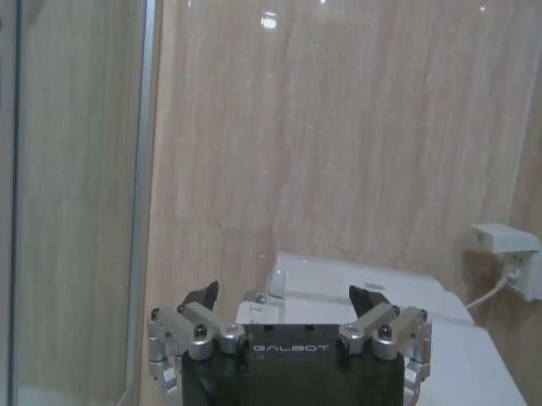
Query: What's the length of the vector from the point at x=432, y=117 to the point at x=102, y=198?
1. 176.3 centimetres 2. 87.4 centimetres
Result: 2
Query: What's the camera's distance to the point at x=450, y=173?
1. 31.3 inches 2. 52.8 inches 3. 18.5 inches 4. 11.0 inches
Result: 1
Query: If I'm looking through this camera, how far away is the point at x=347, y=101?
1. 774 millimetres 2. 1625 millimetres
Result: 1
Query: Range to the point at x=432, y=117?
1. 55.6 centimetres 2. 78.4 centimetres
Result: 2
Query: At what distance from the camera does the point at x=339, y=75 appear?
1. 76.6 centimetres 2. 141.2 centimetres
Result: 1
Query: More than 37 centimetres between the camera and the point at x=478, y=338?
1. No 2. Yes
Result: 2
